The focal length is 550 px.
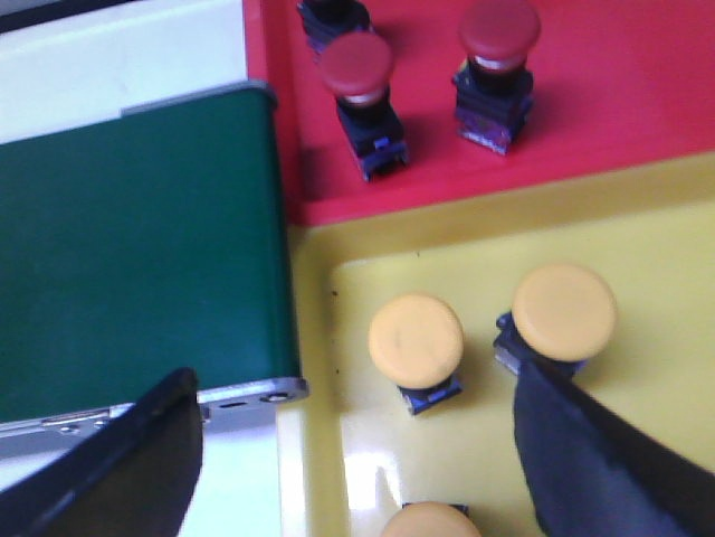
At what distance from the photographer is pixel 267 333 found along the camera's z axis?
0.762 feet

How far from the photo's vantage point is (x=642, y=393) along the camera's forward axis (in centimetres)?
26.4

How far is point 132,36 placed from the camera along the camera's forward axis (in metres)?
0.42

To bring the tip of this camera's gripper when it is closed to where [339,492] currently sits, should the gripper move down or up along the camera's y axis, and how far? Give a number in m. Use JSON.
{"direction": "down", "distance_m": 0.081}

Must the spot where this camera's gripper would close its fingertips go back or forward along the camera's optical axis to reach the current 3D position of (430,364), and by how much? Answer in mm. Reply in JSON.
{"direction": "forward", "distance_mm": 94}

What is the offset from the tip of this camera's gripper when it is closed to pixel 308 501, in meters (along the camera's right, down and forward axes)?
(-0.023, 0.075, 0.125)

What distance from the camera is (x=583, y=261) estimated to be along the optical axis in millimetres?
292

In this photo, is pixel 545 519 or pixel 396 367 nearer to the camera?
pixel 545 519

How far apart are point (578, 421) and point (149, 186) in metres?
0.23

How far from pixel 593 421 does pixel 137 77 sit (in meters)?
0.40

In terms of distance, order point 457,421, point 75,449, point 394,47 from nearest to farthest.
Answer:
point 75,449 → point 457,421 → point 394,47

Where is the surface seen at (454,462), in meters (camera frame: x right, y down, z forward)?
(0.048, 0.099, 0.265)

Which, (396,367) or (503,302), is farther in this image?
(503,302)

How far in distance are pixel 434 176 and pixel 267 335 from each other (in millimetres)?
147

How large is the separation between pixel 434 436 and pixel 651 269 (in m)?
0.14

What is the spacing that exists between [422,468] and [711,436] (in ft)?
0.43

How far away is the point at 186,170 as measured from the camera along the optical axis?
0.27 m

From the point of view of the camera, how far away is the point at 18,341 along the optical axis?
247 millimetres

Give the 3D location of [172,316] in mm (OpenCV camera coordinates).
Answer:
(-79, 26, 240)

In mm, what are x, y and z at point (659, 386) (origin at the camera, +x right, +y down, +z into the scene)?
(146, 62, 264)

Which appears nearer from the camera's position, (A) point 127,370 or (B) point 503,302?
(A) point 127,370

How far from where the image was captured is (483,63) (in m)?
0.27

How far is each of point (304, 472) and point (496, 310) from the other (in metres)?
0.13

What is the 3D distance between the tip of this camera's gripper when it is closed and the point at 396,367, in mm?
97

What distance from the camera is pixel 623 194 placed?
28.5 centimetres

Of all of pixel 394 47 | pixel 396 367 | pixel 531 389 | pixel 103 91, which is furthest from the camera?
pixel 103 91

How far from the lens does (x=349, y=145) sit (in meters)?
0.33
